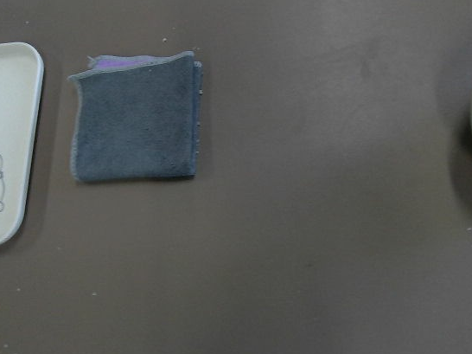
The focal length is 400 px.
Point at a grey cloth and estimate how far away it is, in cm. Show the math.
Position in the image: (137, 118)
Endpoints: (76, 119), (198, 114)
Size in pixels = √((198 - 76)² + (119 - 114)²) = 122 px
Real size ≈ 12.5 cm
Distance = focal length × real size / size in pixels = 400 × 12.5 / 122 = 41.0 cm
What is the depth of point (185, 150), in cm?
37.3
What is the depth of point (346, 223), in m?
0.344
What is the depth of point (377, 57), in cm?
37.3
